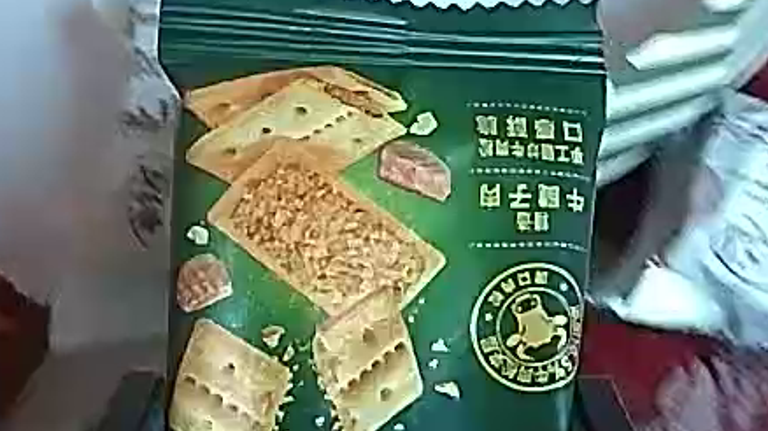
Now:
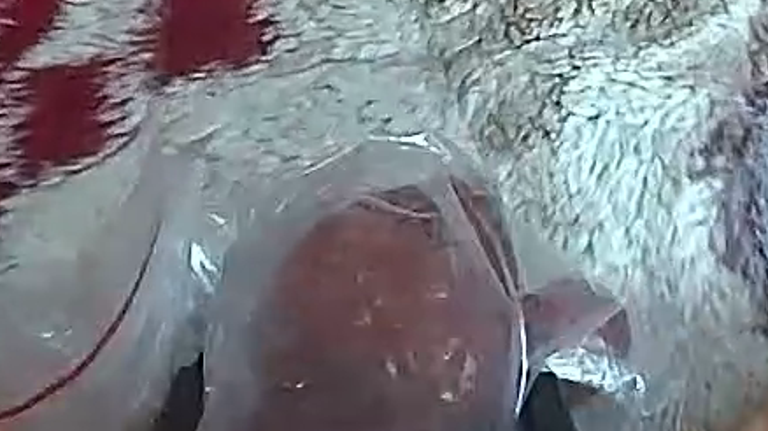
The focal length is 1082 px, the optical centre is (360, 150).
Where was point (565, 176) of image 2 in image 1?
out of view
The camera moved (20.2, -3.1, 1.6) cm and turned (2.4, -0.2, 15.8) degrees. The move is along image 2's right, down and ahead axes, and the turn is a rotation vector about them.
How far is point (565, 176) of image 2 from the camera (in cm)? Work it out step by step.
In image 1: out of view, so can't triangulate
Estimated depth ≈ 15.8 cm
